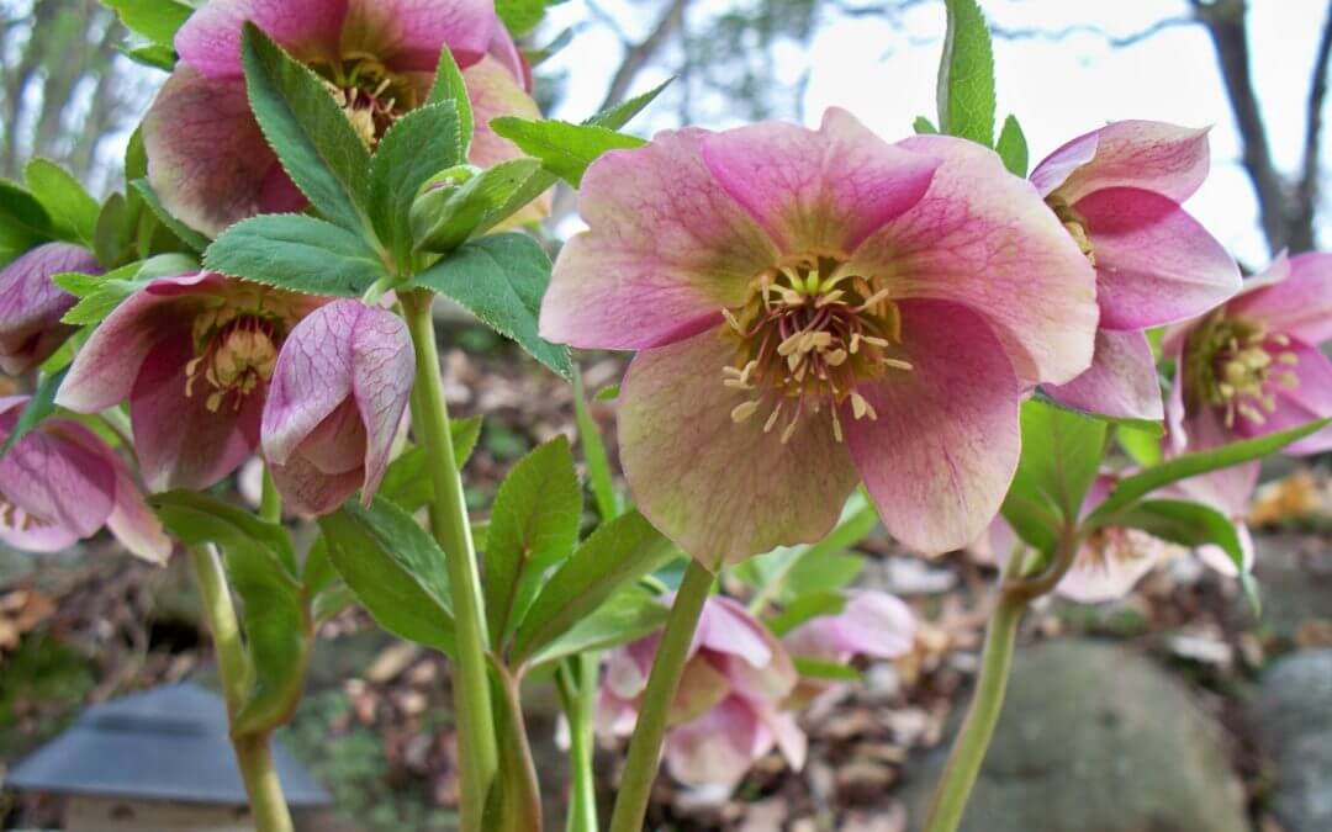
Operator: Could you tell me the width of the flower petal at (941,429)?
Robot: The flower petal at (941,429) is approximately 2.4 cm in width.
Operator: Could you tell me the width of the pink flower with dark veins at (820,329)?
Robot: The pink flower with dark veins at (820,329) is approximately 7.2 cm in width.
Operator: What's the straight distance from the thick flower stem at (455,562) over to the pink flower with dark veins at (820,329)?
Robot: The Euclidean distance from the thick flower stem at (455,562) to the pink flower with dark veins at (820,329) measures 6.1 cm.
